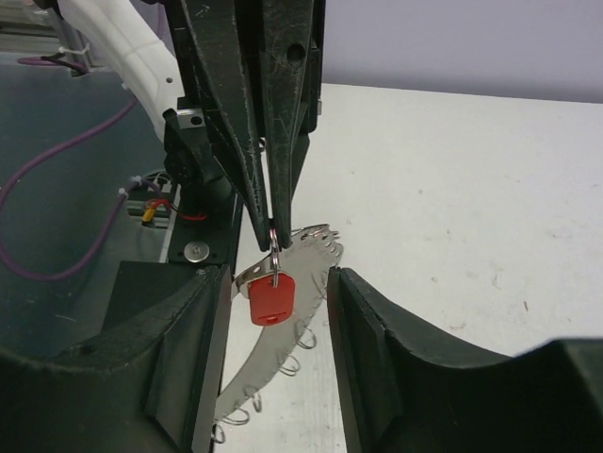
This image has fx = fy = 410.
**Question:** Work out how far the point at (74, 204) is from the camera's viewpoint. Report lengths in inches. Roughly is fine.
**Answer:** 20 in

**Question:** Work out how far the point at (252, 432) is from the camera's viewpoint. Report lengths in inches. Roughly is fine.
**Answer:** 15 in

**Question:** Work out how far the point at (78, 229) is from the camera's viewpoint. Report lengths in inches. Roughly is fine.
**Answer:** 19 in

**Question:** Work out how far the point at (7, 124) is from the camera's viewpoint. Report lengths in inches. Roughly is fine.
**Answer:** 23 in

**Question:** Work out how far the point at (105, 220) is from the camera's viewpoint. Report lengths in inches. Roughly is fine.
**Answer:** 20 in

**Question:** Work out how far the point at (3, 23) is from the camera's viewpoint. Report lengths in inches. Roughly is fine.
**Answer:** 28 in

